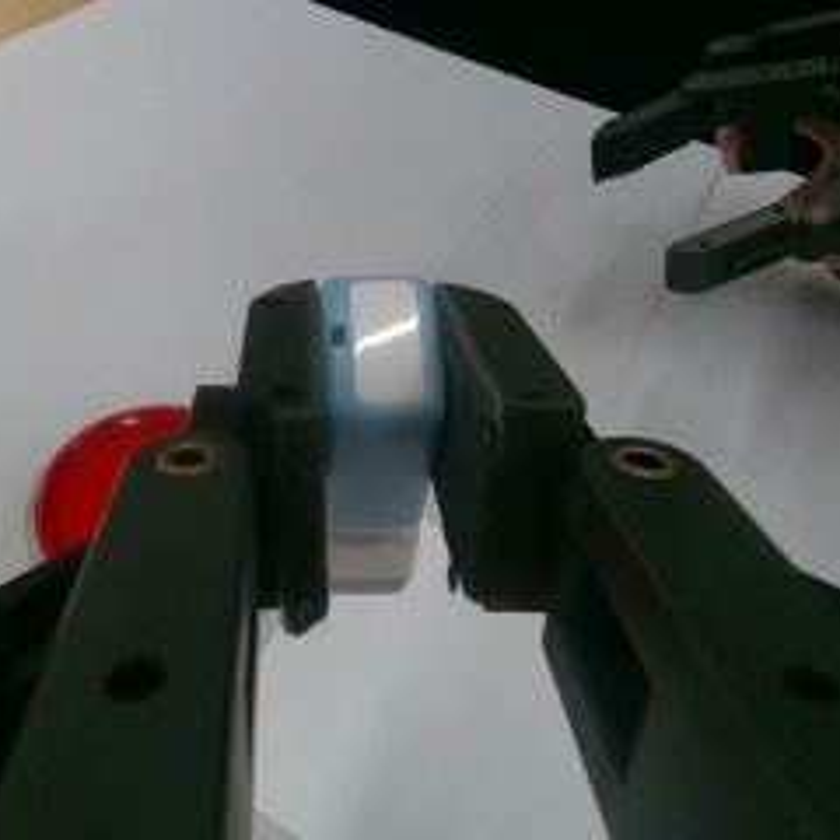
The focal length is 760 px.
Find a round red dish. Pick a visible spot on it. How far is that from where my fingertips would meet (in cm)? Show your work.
Where the fingertips would meet: at (355, 387), depth ≈ 10.8 cm
Round red dish: at (71, 498), depth ≈ 23.1 cm
Forward = object depth − fingertip depth = 23.1 − 10.8 = 12.3 cm
Right of the fingertips ≈ -8.1 cm
Down from the fingertips ≈ 2.8 cm
Distance = √(forward² + right² + down²) = √(12.3² + (-8.1)² + 2.8²) = 15.0 cm
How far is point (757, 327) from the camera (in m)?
0.35
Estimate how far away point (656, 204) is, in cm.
40.9
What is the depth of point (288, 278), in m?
0.33
